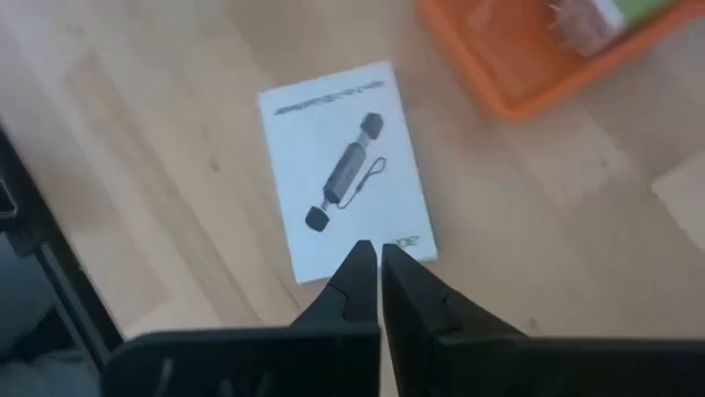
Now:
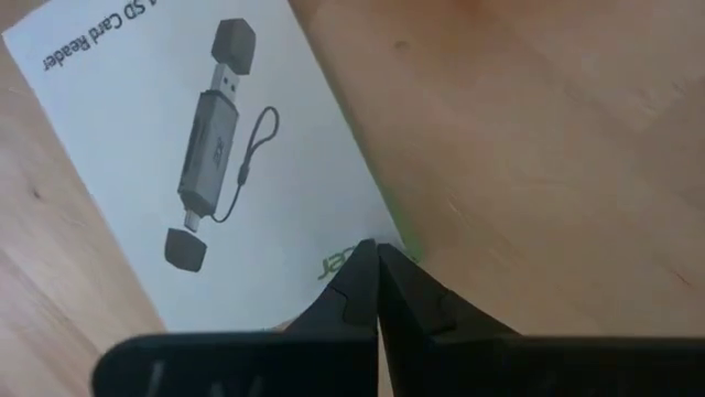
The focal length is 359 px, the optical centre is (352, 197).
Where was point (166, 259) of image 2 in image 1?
[305, 222]
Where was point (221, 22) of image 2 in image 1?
[369, 113]
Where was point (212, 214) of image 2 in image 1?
[337, 203]
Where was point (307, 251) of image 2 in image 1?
[383, 232]
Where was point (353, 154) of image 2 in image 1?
[416, 190]
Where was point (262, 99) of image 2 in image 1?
[379, 153]
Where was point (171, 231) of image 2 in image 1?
[312, 207]
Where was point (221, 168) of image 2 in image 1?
[349, 181]
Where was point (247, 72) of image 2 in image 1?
[375, 138]
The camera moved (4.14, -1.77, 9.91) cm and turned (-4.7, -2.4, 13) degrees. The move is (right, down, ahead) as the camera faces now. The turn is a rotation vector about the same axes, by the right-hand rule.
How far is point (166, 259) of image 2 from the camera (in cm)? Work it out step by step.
Same point in image 1: (305, 222)
Lens distortion: small
Corrected for the turn = (305, 222) rotated by (4.7, 2.4, -13) degrees = (324, 201)
Shift in x = 324 − 166 = 158 px
Pixels from centre = 324 − 352 = -28 px
Depth = (focal length × move right − pixels from centre × move ahead) / shift = (359 × 4.14 − (-28) × 9.91) / 158 = (1486.26 − (-277.48)) / 158 = 1763.74 / 158 = 11.2 cm
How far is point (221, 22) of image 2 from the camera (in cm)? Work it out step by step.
Same point in image 1: (369, 113)
Lens distortion: small
Corrected for the turn = (369, 113) rotated by (4.7, 2.4, -13) degrees = (361, 78)
Shift in x = 361 − 221 = 140 px
Pixels from centre = 361 − 352 = 9 px
Depth = (focal length × move right − pixels from centre × move ahead) / shift = (359 × 4.14 − 9 × 9.91) / 140 = (1486.26 − 89.19) / 140 = 1397.07 / 140 = 10.0 cm
